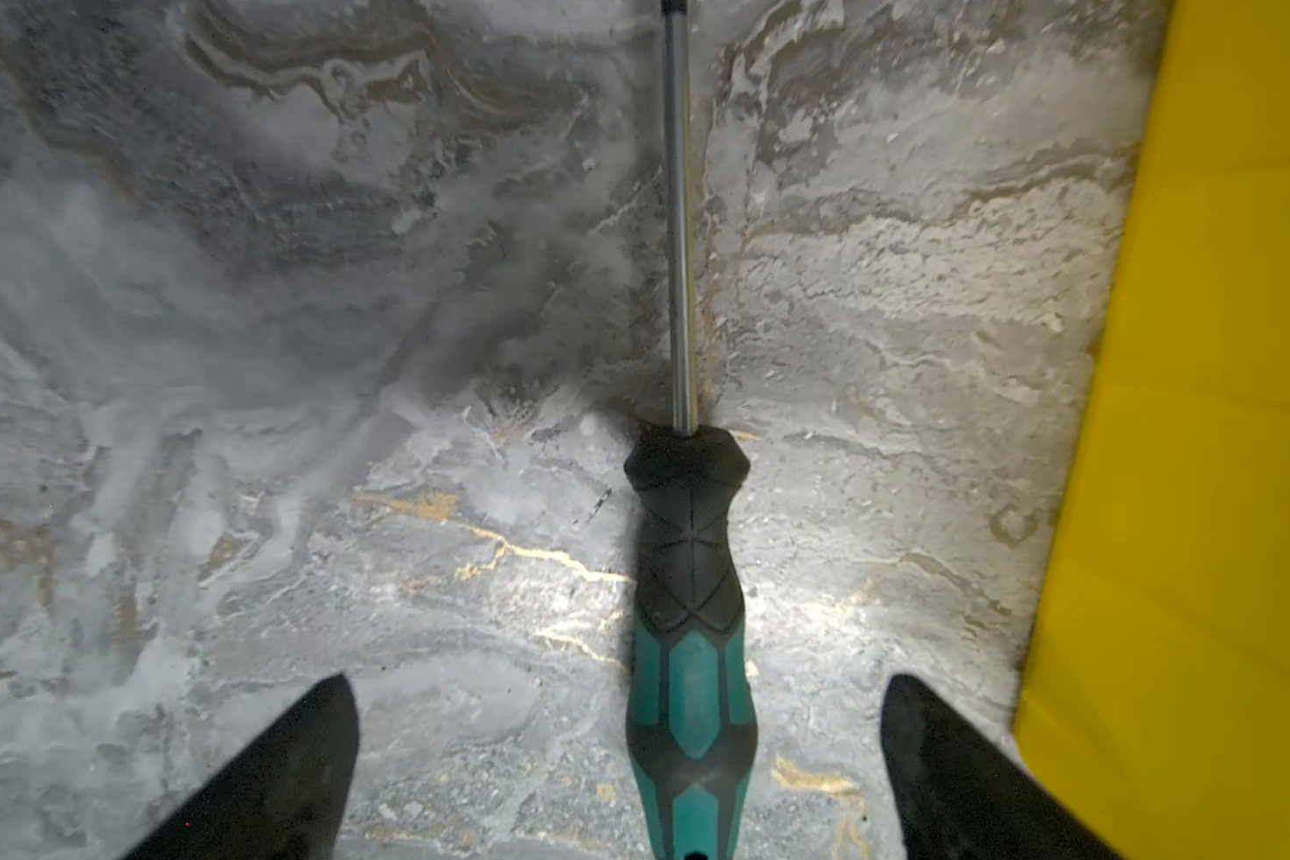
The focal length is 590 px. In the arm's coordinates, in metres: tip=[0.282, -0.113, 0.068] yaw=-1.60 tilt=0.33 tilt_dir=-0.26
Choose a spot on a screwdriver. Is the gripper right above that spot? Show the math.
Screwdriver: at (692, 733)
Spot straight below the gripper: (603, 557)
Gap right in the picture ~ 0.019 m
Gap up in the picture ~ -0.029 m
Picture right, in the arm's axes = (cos(yaw), sin(yaw)) = (cos(-1.60), sin(-1.60)) = (-0.029, -1.000)
Picture up, in the arm's axes = (-sin(yaw), cos(yaw)) = (1.000, -0.029)
Move = gap right * picture right + gap up * picture up = 0.019 * (-0.029, -1.000) + (-0.029) * (1.000, -0.029) = (-0.030, -0.018) m
Target = tip + move = (0.282, -0.113) + (-0.030, -0.018) = (0.252, -0.131) m
Length of the move = sqrt((-0.030)**2 + (-0.018)**2) = 0.035 m
Lined up (within 0.02 m)? 0.035 >= 0.02, so no
